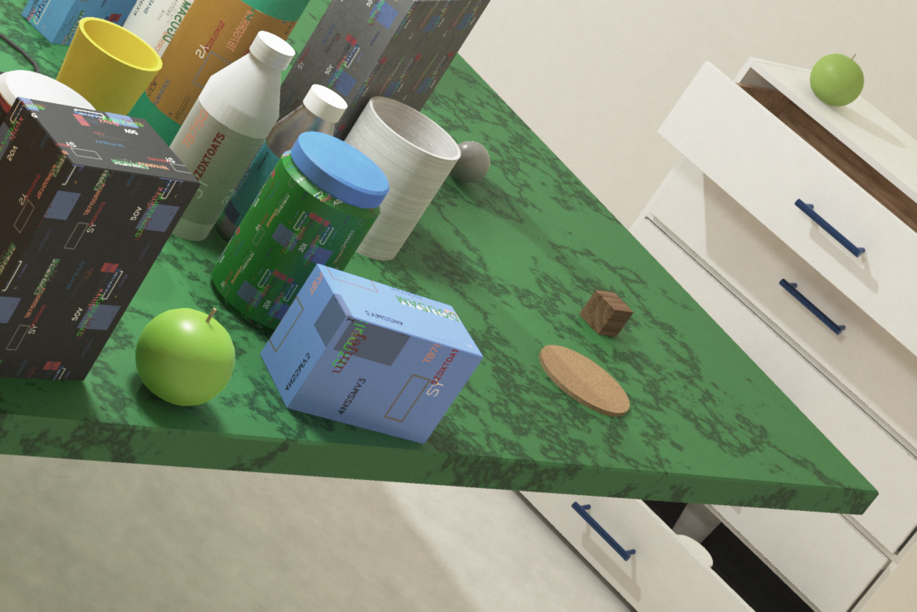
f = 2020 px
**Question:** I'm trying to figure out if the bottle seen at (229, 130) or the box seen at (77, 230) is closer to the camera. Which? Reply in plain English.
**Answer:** Going with the box.

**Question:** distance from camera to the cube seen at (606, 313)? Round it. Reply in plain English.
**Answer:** About 1.8 m.

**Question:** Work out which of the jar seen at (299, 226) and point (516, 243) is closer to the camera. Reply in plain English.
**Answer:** the jar seen at (299, 226)

